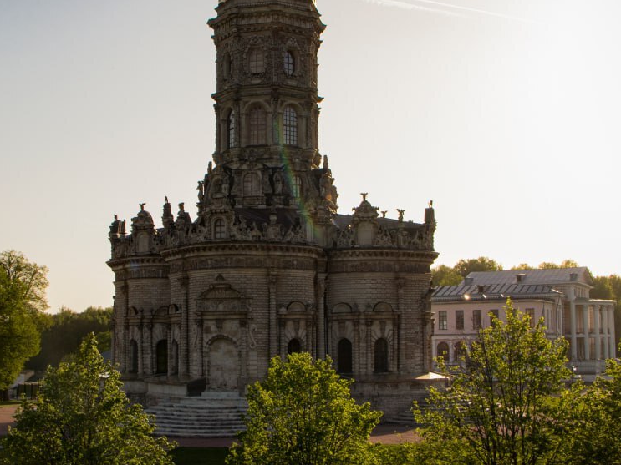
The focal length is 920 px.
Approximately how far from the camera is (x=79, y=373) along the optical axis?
19060 mm

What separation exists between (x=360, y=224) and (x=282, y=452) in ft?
100

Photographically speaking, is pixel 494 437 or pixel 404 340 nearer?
pixel 494 437

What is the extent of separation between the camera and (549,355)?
64.2 ft

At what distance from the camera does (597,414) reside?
62.7 feet

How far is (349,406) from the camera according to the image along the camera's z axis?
1946cm

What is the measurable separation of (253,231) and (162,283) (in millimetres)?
8772

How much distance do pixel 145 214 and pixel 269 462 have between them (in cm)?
3502

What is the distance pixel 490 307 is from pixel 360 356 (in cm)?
3286

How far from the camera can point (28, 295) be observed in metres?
71.4

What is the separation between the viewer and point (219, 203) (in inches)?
1779

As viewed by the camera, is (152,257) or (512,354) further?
(152,257)

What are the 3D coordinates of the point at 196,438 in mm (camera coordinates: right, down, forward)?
(-4967, 8991, 40315)

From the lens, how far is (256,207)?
4863 cm

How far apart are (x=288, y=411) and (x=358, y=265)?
29.2 metres

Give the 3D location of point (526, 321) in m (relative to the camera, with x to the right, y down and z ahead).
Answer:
(4.60, 1.90, 19.92)

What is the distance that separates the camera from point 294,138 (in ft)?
168

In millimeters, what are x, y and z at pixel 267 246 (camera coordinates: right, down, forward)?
(-2136, 687, 45043)

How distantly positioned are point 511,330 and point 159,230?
33626 millimetres

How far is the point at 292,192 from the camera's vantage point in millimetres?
49451

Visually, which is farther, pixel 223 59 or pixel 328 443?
pixel 223 59
